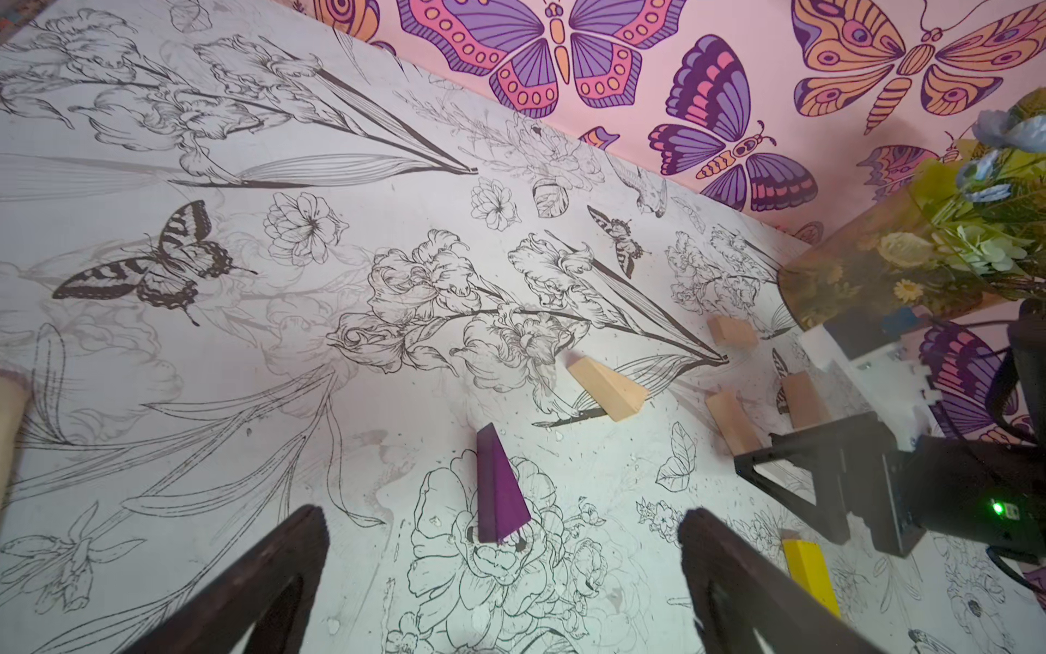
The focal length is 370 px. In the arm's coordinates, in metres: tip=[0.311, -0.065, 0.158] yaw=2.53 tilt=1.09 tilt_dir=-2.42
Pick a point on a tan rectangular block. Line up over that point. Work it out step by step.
Tan rectangular block: at (735, 425)
Going straight down, the gripper lands at: (399, 551)
Offset right in the picture ~ 0.319 m
Offset up in the picture ~ 0.106 m
Picture right, in the arm's axes = (cos(yaw), sin(yaw)) = (cos(2.53), sin(2.53)) = (-0.819, 0.574)
Picture up, in the arm's axes = (-sin(yaw), cos(yaw)) = (-0.574, -0.819)
Move = offset right * picture right + offset up * picture up = 0.319 * (-0.819, 0.574) + 0.106 * (-0.574, -0.819) = (-0.322, 0.096) m
Goal = tip + move = (0.311, -0.065) + (-0.322, 0.096) = (-0.011, 0.031) m
Distance to move = sqrt((-0.322)**2 + 0.096**2) = 0.336 m
Lined up already (within 0.02 m)? 0.336 >= 0.02, so no
